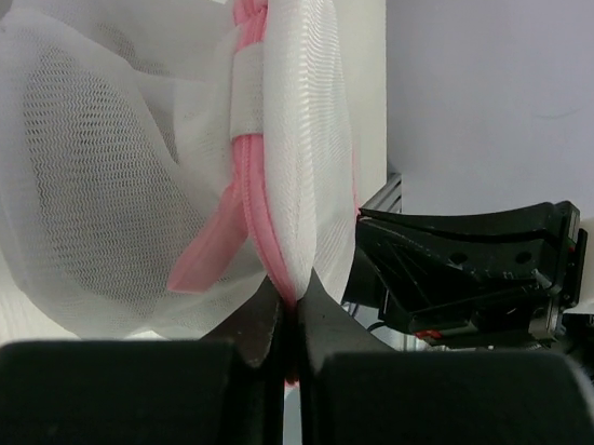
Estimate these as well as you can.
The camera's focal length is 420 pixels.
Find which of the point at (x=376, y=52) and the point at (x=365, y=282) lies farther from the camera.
The farther one is the point at (x=376, y=52).
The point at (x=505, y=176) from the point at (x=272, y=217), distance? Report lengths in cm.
About 69.1 centimeters.
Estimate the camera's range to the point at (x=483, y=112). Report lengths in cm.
That's 67.3 centimeters.
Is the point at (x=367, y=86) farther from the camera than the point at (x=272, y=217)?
Yes.
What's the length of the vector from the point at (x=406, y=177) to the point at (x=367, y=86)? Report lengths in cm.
roughly 23.7 centimeters
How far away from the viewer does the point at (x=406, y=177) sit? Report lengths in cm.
Roughly 78.5 centimeters from the viewpoint.
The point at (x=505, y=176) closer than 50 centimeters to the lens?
No.
